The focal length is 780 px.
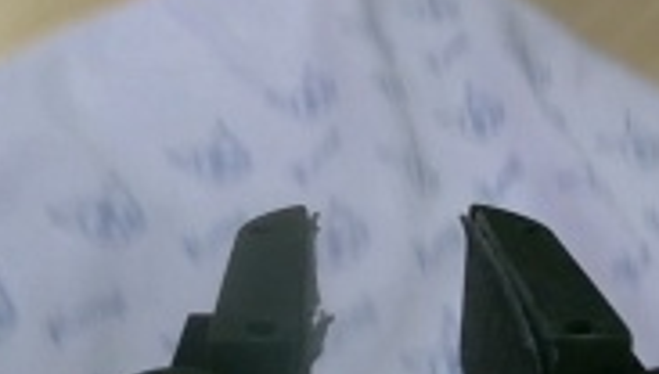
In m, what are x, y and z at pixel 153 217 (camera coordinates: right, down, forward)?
(-0.061, 0.011, 0.269)

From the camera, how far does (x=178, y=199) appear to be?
27.6 cm

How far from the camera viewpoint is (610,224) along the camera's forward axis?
0.303 m

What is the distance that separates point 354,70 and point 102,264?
146 mm

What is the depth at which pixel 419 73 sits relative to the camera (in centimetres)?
34.9

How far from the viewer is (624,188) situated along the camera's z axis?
319mm

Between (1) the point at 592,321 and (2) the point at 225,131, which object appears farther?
(2) the point at 225,131

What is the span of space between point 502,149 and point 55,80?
18.2 cm

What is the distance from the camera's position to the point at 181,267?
0.841 ft

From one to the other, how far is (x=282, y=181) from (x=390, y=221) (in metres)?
0.042

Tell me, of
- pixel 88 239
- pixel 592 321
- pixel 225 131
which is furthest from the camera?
pixel 225 131

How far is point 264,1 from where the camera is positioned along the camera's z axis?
1.203 ft

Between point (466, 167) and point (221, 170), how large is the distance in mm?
97

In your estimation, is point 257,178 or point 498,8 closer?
point 257,178

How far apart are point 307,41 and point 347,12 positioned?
0.107 ft

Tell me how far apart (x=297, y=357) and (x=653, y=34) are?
1.247 feet

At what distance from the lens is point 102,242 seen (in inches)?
10.15

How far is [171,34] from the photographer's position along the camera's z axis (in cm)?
34.0

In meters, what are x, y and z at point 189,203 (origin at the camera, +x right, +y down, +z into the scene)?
(-0.050, 0.006, 0.276)

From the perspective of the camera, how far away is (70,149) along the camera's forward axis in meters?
0.284

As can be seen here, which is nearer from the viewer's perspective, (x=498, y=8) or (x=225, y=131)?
(x=225, y=131)

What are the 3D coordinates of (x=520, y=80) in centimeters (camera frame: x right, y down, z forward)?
(8.6, -4.8, 35.8)

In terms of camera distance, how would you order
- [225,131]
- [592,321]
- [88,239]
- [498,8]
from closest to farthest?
[592,321] < [88,239] < [225,131] < [498,8]
